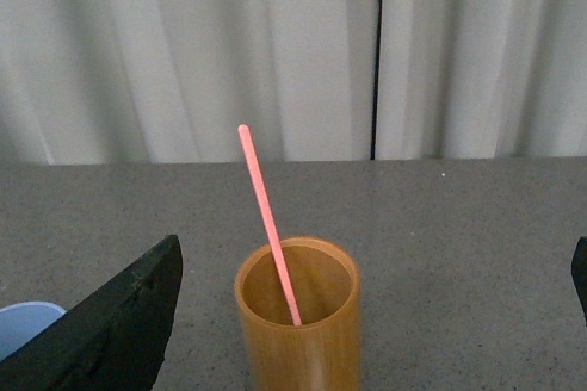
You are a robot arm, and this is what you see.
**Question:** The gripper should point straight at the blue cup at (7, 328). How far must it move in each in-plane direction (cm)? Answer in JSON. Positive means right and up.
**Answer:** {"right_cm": -22.1, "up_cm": -19.2}

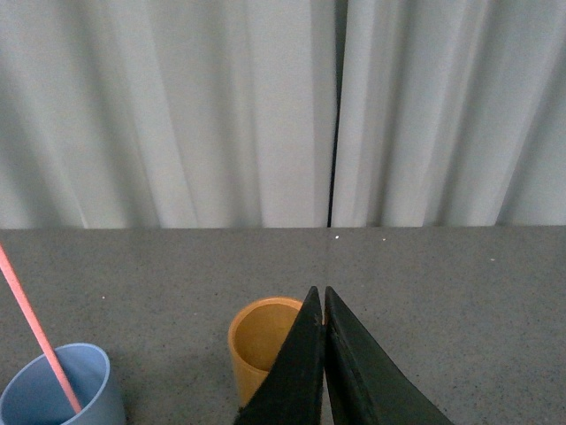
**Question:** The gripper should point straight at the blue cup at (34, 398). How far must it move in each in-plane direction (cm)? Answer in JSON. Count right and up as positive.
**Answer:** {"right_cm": -21.8, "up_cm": -20.9}

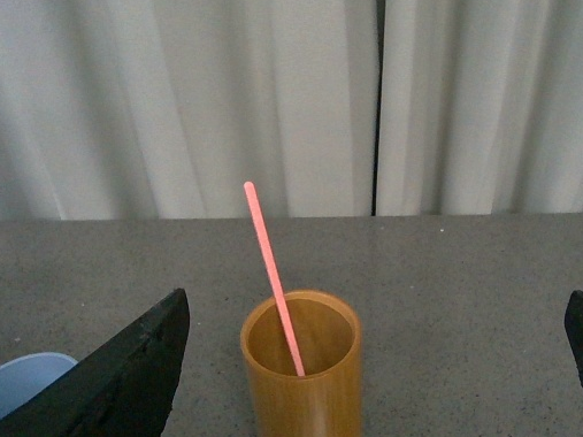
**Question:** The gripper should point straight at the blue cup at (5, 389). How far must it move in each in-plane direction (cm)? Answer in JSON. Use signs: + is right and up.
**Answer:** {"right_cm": -22.9, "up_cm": -19.4}

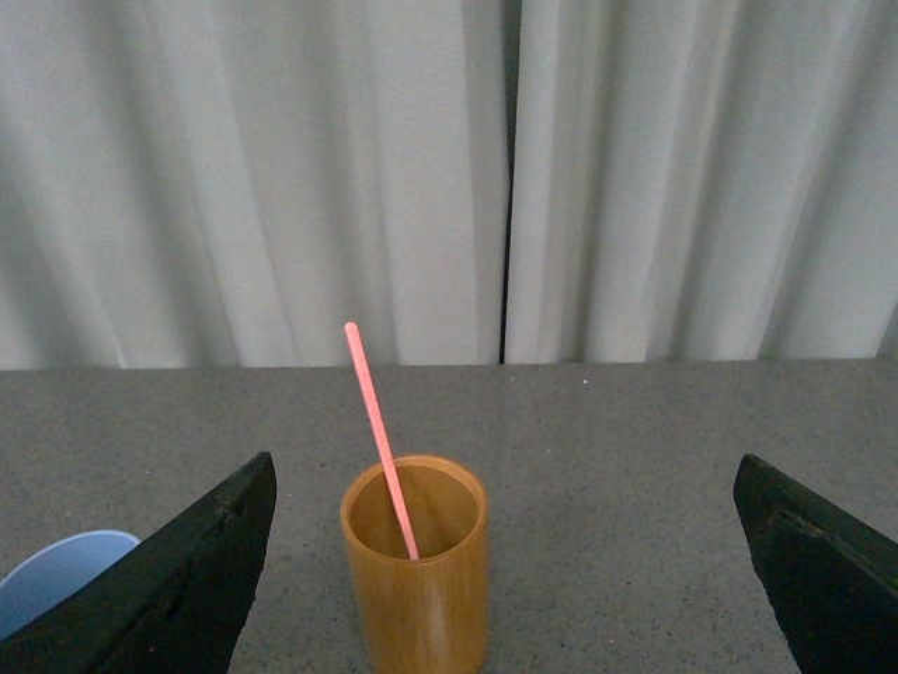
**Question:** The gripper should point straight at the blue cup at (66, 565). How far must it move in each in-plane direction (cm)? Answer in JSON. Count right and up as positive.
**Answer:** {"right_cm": -22.2, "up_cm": -19.2}

